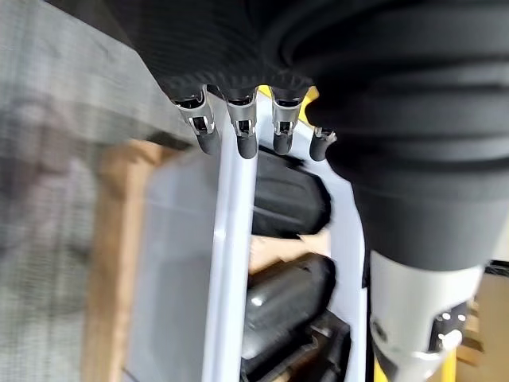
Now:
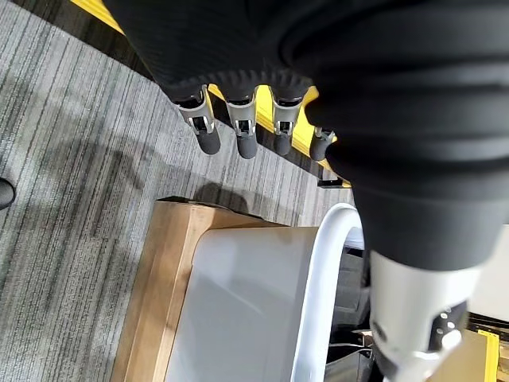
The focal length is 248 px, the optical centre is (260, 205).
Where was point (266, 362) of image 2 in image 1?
[194, 275]
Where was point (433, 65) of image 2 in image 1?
on the gripper
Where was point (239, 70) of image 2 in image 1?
on the gripper
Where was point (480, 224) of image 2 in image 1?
on the gripper
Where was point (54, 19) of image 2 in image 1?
out of view
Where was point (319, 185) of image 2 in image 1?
hidden
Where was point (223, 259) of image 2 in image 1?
[161, 198]
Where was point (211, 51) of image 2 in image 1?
on the gripper
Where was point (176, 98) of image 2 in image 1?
on the gripper
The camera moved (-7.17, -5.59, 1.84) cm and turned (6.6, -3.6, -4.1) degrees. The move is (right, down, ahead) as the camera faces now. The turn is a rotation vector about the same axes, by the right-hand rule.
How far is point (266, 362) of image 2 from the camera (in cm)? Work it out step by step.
Match in image 1: (194, 275)
Lens distortion: small
With the camera's turn undone = (194, 275) rotated by (-6.6, 3.6, 4.1) degrees = (202, 301)
Shift in x = 202 − 266 = -64 px
Pixels from centre = 202 − 260 = -58 px
Depth = (focal length × move right − pixels from centre × move ahead) / shift = (248 × (-7.17) − (-58) × 1.84) / (-64) = (-1778.16 − (-106.72)) / (-64) = -1671.44 / (-64) = 26.1 cm
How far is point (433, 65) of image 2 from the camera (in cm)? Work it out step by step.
Match in image 1: it moves with the camera, so can't triangulate
Estimated depth ≈ 4.3 cm
